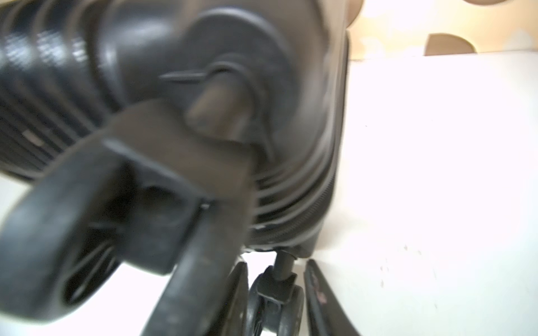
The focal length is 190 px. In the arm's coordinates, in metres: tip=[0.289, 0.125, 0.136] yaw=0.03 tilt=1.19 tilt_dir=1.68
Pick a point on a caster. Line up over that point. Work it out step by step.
Caster: pixel (273, 293)
Going straight down, the gripper lands at: (288, 297)
Gap right in the image ~ -0.011 m
Gap up in the image ~ 0.003 m
Image right, in the arm's axes = (cos(yaw), sin(yaw)) = (cos(0.03), sin(0.03)) = (1.000, 0.030)
Image up, in the arm's axes = (-sin(yaw), cos(yaw)) = (-0.030, 1.000)
Move = gap right * image right + gap up * image up = -0.011 * (1.000, 0.030) + 0.003 * (-0.030, 1.000) = (-0.011, 0.003) m
Target = tip + move = (0.289, 0.125) + (-0.011, 0.003) = (0.278, 0.128) m
Distance to move = sqrt((-0.011)**2 + 0.003**2) = 0.011 m
Lined up before moving (within 0.02 m)? 0.011 < 0.02, so yes
